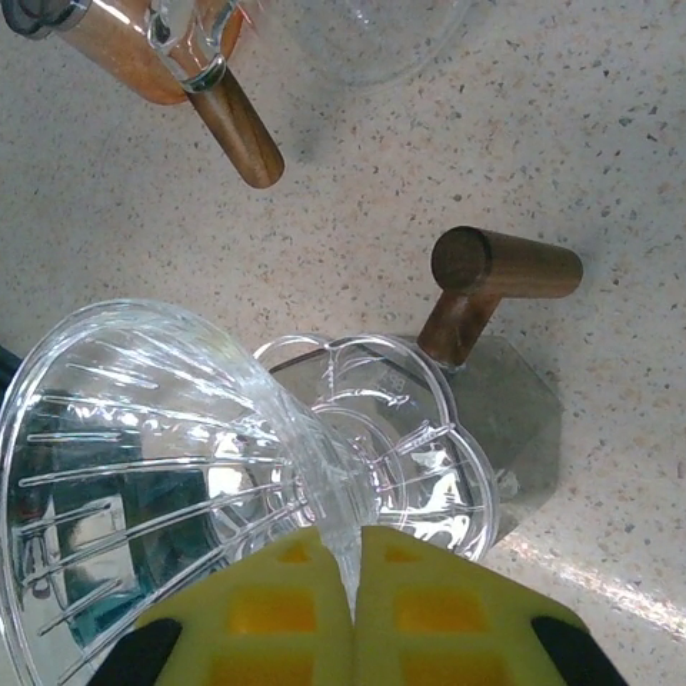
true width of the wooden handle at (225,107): 20 mm.
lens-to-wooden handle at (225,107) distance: 224 mm.
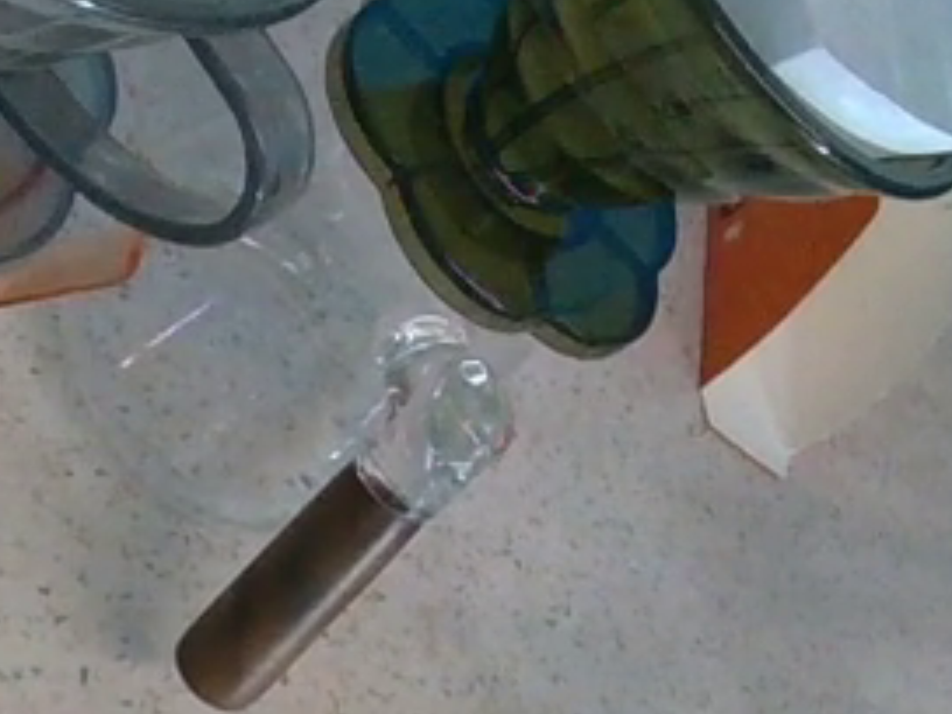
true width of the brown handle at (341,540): 21 mm.
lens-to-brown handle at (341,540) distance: 278 mm.
